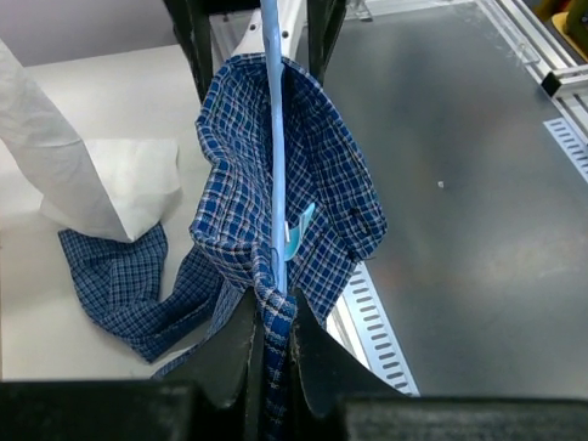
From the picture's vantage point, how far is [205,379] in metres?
0.078

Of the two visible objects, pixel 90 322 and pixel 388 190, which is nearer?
pixel 90 322

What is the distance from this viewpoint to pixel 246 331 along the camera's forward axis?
105 millimetres

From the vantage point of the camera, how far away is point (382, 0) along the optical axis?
0.834 meters

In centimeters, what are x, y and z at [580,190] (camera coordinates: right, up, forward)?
(38.0, 4.0, 64.7)

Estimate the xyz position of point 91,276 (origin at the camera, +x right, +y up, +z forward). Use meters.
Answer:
(-0.218, -0.060, 0.499)

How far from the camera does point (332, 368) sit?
8.4 centimetres

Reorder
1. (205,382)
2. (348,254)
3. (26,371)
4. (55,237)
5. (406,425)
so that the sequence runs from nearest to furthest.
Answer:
1. (406,425)
2. (205,382)
3. (348,254)
4. (26,371)
5. (55,237)

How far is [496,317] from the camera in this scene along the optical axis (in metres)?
0.537

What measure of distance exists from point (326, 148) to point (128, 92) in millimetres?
543

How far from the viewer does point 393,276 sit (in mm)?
553

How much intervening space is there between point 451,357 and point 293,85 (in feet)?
1.312

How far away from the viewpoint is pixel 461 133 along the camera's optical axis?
0.681 meters

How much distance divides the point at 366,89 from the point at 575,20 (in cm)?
107.3

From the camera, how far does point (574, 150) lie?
0.684 metres

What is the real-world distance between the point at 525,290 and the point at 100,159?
53.8 centimetres

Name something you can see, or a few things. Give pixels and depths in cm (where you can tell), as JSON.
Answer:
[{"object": "shirt", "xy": [327, 165], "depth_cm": 21.3}, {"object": "hanger wire", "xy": [275, 89]}]

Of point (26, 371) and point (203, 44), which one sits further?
point (26, 371)
